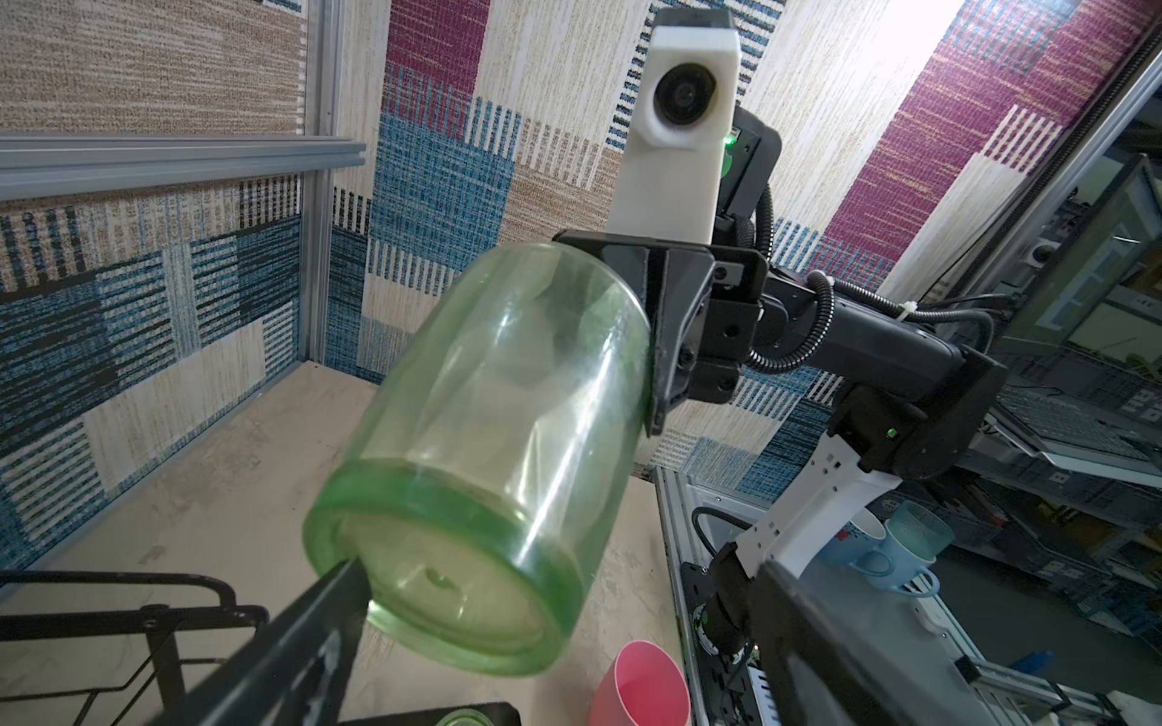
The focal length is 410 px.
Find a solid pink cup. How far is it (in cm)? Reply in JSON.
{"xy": [643, 697], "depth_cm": 44.3}
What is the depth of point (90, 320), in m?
0.410
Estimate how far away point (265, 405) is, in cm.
64.8
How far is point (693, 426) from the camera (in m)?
0.803
